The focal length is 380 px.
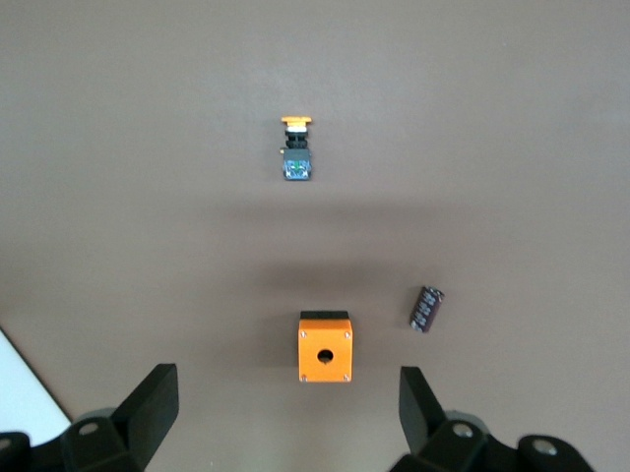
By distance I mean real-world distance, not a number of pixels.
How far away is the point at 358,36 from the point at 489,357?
504 mm

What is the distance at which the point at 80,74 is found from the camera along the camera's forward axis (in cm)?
48.8

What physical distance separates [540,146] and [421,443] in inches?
20.32

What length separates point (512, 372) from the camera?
1.957 feet

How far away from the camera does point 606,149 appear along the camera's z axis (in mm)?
517

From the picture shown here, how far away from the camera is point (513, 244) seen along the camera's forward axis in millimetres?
548

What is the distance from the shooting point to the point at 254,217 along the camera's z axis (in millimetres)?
535

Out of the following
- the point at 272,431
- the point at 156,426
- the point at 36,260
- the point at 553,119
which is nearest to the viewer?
the point at 156,426

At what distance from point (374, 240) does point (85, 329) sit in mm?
455

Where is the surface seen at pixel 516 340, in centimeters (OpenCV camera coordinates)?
(30.7, 16.0, 58.4)

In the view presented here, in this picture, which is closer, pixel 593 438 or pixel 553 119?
pixel 553 119

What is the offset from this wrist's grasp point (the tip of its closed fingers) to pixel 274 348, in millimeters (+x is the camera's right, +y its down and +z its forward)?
(-56, 110, 419)

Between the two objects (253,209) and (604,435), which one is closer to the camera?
(253,209)

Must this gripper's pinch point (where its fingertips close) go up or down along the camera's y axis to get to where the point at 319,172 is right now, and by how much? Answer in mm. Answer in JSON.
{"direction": "up", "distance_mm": 149}

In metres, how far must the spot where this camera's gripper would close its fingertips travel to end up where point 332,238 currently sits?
0.39

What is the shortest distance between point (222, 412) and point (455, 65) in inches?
24.23

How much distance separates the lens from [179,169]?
1.699 feet

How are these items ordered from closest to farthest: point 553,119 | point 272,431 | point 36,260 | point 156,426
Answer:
point 156,426 → point 553,119 → point 36,260 → point 272,431

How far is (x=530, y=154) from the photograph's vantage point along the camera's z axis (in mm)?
518

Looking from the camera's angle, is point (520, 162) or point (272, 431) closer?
point (520, 162)

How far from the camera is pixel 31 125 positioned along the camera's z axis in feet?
1.65

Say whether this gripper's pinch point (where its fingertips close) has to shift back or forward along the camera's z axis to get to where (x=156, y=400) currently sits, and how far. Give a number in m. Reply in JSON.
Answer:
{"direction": "back", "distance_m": 0.034}

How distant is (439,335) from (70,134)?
0.60 metres

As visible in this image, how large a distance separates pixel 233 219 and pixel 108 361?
0.995 feet

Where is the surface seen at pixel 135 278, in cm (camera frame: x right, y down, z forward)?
(-26.6, 6.0, 55.4)

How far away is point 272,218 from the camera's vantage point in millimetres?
535

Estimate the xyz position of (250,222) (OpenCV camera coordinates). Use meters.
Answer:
(-0.094, -0.021, 0.536)
